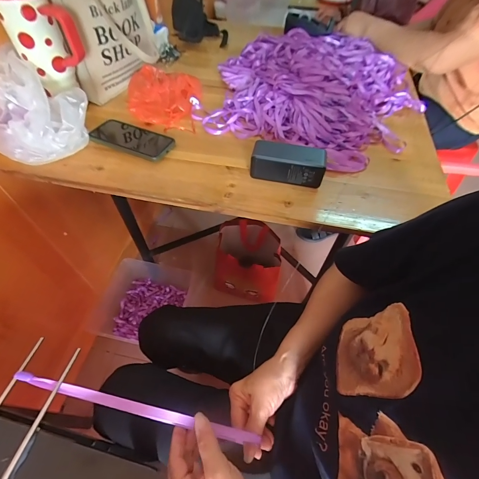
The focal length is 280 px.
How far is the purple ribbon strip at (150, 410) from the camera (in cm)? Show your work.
Opposite edges: (15, 375), (260, 442)
Physical size ≈ 29.9 cm
Size in the image = √((260 - 15)² + (442 - 375)²) = 254 px
Distance from the camera = focal length · physical size / size in the image = 280 · 29.9 / 254 = 33.0 cm
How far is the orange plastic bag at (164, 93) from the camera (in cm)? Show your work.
Opposite edges: (128, 85), (199, 103)
Physical size ≈ 16.6 cm
Size in the image = √((199 - 128)² + (103 - 85)²) = 73 px
Distance from the camera = focal length · physical size / size in the image = 280 · 16.6 / 73 = 63.7 cm
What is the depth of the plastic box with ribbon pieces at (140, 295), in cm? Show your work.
Opposite edges: (109, 285), (183, 304)
Physical size ≈ 29.1 cm
Size in the image = √((183 - 109)² + (304 - 285)²) = 76 px
Distance from the camera = focal length · physical size / size in the image = 280 · 29.1 / 76 = 107.2 cm
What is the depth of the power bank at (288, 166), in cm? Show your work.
Opposite edges: (251, 157), (326, 170)
Physical size ≈ 13.5 cm
Size in the image = √((326 - 251)² + (170 - 157)²) = 76 px
Distance from the camera = focal length · physical size / size in the image = 280 · 13.5 / 76 = 49.7 cm
